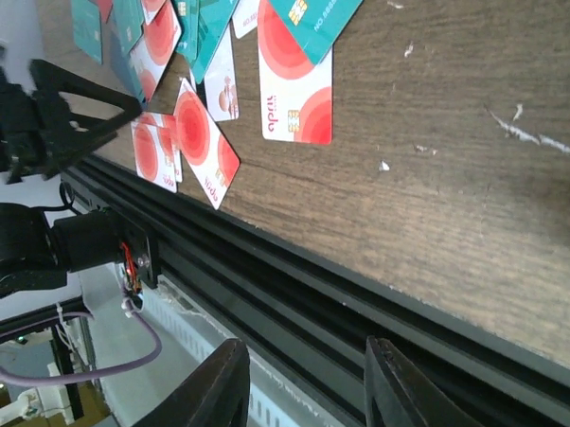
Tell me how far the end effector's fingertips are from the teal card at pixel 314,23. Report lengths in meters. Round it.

0.15 m away.

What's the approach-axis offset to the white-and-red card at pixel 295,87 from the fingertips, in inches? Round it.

Looks like 5 in.

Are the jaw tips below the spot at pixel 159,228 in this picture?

Yes.

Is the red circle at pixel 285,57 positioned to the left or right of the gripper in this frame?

The red circle at pixel 285,57? left.

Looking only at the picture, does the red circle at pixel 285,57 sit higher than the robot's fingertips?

Yes.

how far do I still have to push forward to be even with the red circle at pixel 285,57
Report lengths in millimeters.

139 mm or so.

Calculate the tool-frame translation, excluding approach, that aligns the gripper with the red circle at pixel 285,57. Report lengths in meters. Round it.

The gripper should go 0.01 m to the left and 0.07 m up.

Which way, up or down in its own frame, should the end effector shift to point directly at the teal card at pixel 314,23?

In the end effector's frame, pointing straight at the teal card at pixel 314,23 requires the gripper to move up.

